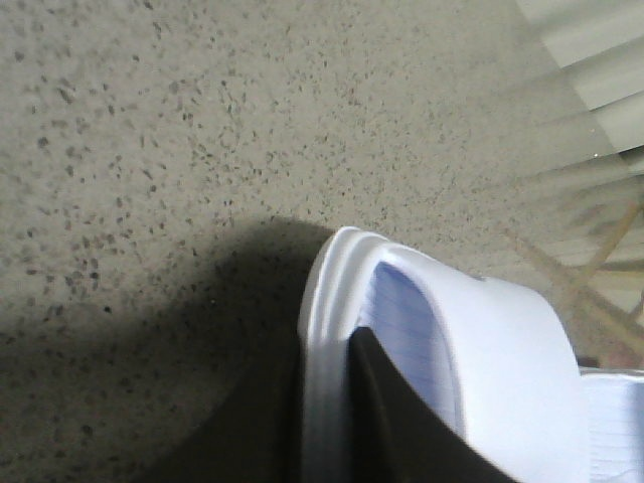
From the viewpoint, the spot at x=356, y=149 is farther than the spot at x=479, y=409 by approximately 9.1 cm.
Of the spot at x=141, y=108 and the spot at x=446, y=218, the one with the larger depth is the spot at x=446, y=218.
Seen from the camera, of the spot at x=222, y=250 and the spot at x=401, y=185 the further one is the spot at x=401, y=185.
